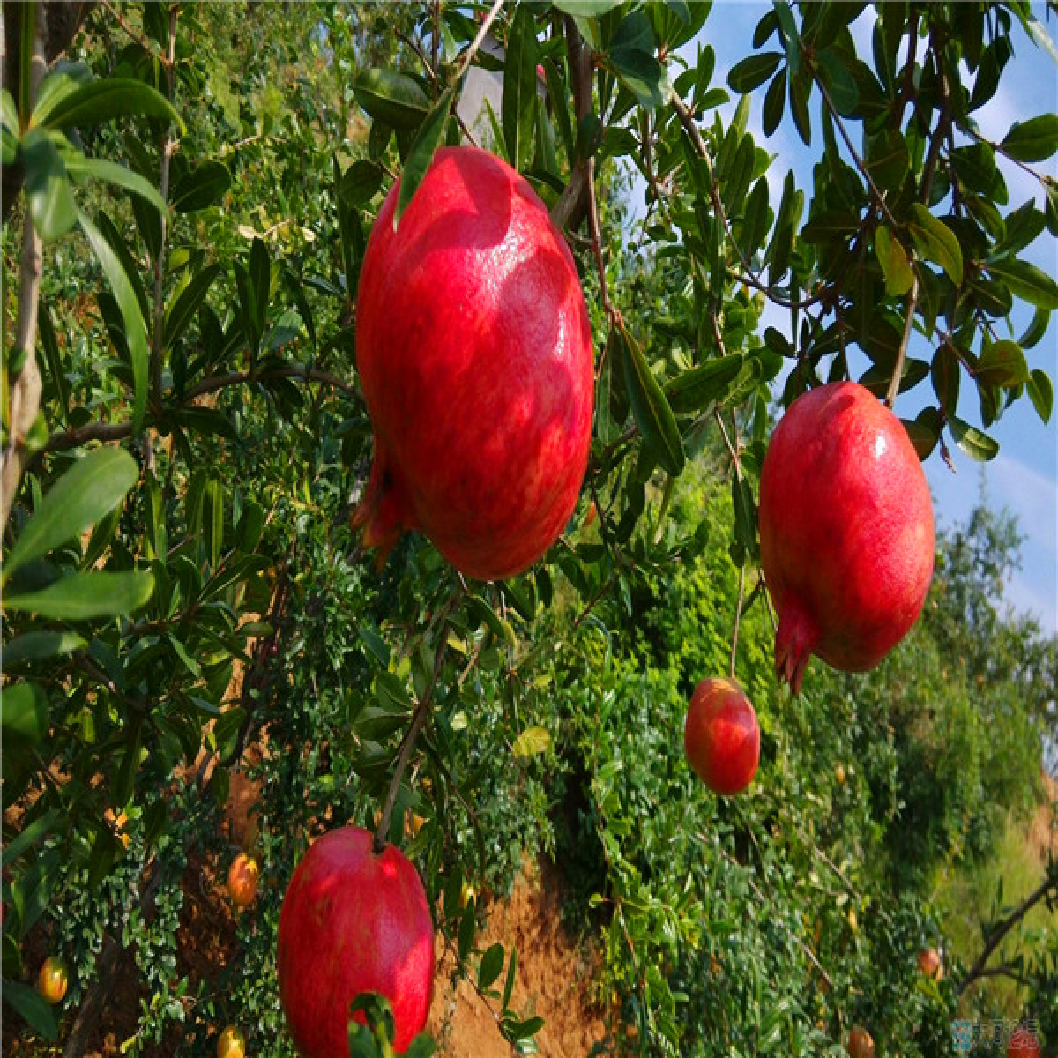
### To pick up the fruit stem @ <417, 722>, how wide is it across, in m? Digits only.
0.004

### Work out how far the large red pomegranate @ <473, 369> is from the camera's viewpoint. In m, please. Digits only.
0.444

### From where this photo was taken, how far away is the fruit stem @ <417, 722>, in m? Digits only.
0.597

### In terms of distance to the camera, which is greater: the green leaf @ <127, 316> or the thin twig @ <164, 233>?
thin twig

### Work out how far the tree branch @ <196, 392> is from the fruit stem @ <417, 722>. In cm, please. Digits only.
14.8

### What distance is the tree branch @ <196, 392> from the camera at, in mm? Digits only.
615

